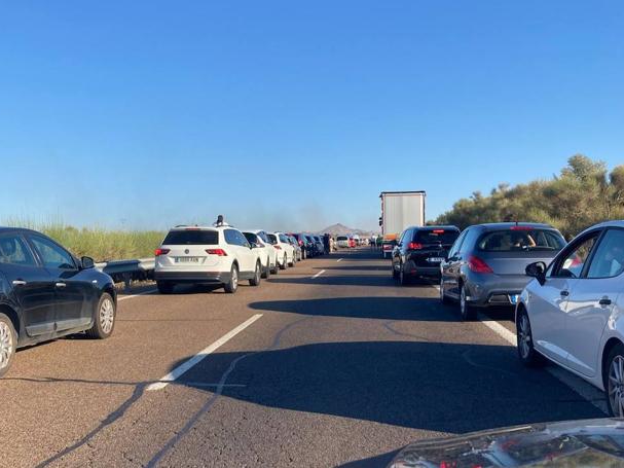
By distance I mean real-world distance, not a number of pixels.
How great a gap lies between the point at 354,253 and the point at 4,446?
49577 mm

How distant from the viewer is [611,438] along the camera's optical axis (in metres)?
2.79

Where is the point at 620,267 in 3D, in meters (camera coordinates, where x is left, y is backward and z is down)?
(-2.52, -5.31, 0.28)

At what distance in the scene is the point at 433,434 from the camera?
16.8 ft

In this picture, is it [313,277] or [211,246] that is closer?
[211,246]

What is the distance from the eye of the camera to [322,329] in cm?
1057

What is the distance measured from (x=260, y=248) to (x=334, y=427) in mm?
16384

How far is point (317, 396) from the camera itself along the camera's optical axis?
6386mm

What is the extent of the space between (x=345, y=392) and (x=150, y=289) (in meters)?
13.3

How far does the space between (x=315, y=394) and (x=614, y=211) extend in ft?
74.5

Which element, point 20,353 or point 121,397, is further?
point 20,353

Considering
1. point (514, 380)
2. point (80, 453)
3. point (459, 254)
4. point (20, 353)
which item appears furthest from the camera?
point (459, 254)

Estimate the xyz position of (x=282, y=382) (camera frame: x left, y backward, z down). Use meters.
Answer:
(0.32, -7.00, 1.59)

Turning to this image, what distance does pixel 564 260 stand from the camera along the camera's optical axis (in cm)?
695

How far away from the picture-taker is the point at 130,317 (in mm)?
12311

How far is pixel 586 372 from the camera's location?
5.66 m

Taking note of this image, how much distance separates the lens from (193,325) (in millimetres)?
11174

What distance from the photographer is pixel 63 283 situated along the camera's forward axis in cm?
851

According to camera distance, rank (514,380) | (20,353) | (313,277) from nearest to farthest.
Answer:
(514,380) < (20,353) < (313,277)

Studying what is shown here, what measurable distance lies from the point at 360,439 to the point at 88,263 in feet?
18.9

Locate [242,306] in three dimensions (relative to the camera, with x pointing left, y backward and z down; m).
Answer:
(1.53, -14.30, 1.58)

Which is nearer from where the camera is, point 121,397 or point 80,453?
point 80,453

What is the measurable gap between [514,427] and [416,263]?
14.6 metres
